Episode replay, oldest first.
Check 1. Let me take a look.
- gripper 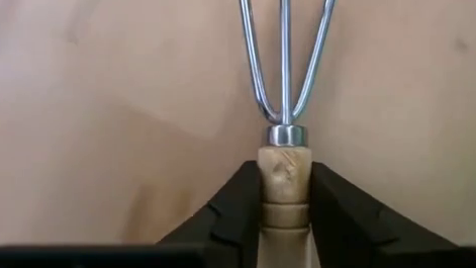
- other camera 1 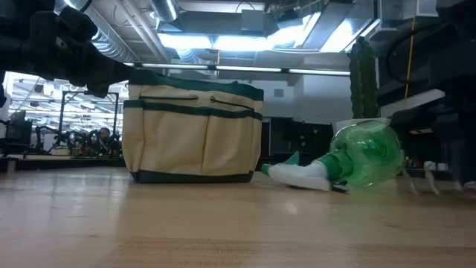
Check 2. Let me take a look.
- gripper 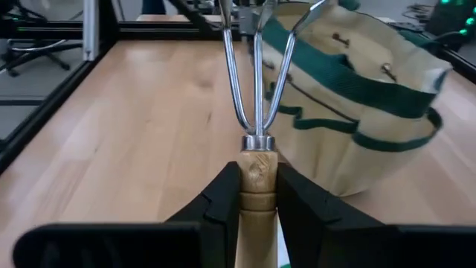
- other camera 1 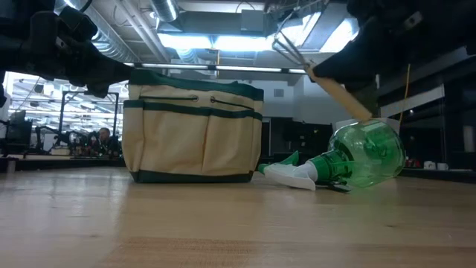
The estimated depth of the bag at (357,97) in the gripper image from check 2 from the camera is 17cm.
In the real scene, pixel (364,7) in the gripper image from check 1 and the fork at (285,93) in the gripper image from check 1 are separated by 5cm, point to point.
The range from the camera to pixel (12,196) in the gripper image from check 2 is 25cm.
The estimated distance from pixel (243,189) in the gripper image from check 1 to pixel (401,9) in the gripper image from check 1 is 9cm.
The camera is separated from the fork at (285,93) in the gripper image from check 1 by 11cm.
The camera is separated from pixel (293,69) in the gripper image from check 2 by 21cm.
